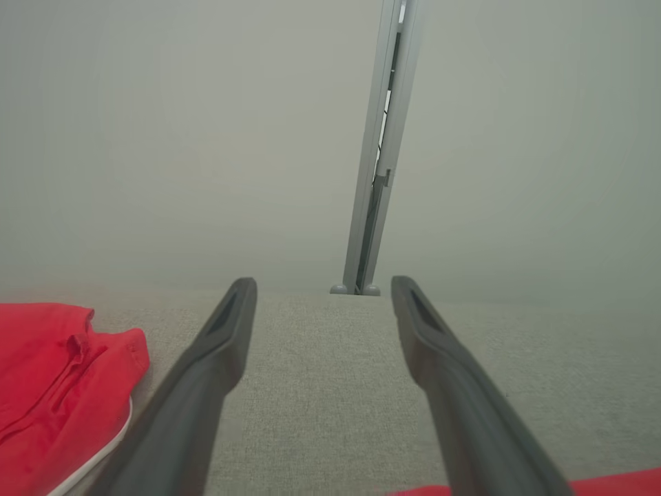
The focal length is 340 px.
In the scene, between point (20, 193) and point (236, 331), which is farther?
point (20, 193)

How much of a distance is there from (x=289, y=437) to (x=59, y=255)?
68.8 centimetres

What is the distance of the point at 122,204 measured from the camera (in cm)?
65.4

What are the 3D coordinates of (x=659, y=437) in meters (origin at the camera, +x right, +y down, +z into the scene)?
(0.279, 0.162, 0.281)

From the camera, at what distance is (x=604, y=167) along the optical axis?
70.7 cm

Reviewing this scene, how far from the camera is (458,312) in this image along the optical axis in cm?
46.1

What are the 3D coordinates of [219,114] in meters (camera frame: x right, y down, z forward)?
(-0.200, -0.241, 0.609)

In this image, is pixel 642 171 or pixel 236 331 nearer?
pixel 236 331

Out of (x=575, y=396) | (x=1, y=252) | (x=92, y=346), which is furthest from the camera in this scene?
(x=1, y=252)

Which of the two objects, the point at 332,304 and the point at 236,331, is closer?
the point at 236,331

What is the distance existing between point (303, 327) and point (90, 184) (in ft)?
1.76

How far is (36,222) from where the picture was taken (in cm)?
65.0

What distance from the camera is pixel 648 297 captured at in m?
0.84

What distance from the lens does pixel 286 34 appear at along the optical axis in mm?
571

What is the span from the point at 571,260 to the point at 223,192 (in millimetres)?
786

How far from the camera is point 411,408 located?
0.926 ft

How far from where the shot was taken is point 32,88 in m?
0.56

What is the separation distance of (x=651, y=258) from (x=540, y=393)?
29.69 inches

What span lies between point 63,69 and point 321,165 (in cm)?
47.3

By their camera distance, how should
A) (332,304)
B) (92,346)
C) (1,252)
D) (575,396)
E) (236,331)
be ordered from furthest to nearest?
(1,252)
(332,304)
(575,396)
(92,346)
(236,331)

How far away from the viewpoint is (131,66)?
22.27 inches

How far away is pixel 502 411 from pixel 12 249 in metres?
0.90

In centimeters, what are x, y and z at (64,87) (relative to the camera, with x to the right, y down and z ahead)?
(-45.9, -27.6, 56.7)
